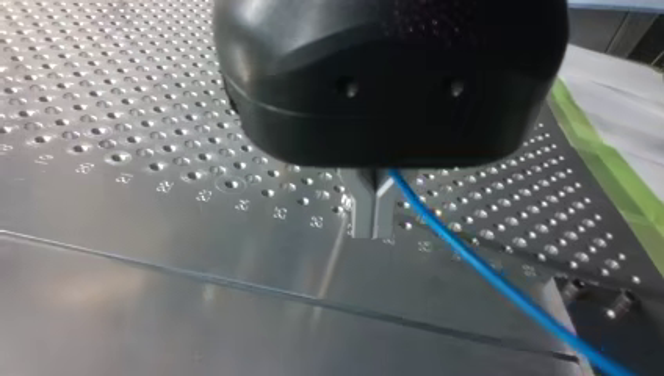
Give the 3D distance separating pixel (176,177) and pixel (645,240). (in mm) Return JSON.
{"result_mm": 303}
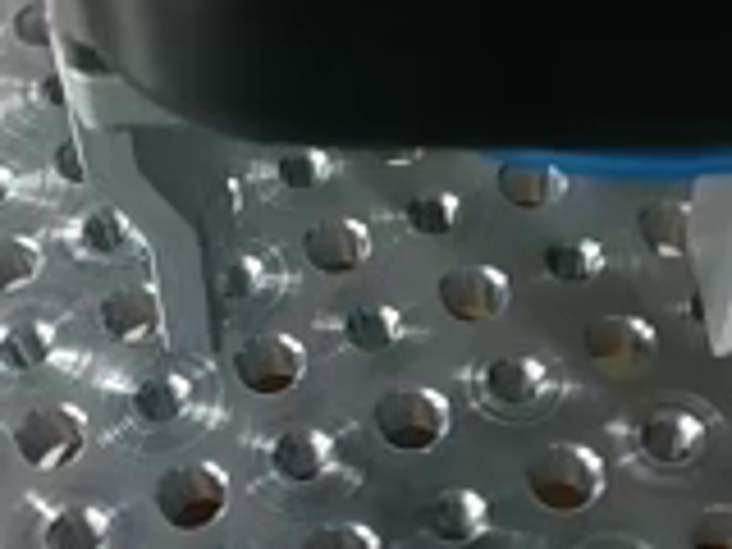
Give the 3D distance separating pixel (619,345) and pixel (491,194). (in mm) Return JSON.
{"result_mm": 28}
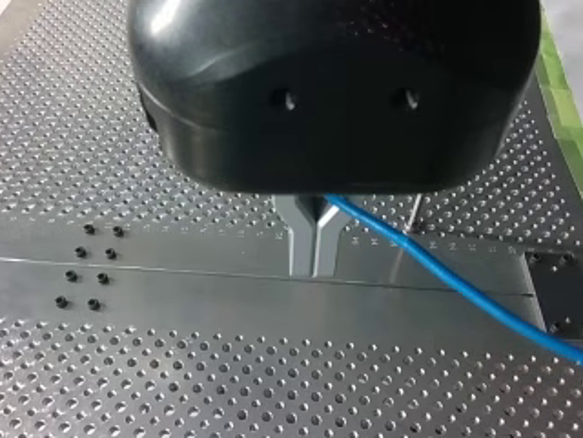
Give the 3D distance separating pixel (92,114) and pixel (201,340). (in mm) Return JSON.
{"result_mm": 362}
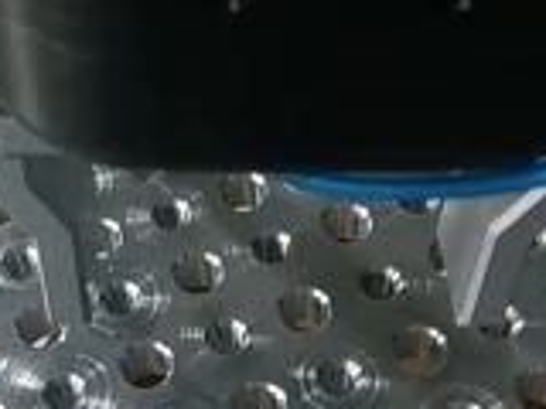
Give the 3D distance separating pixel (155,318) and pixel (168,339). (in mm) Return JSON.
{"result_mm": 5}
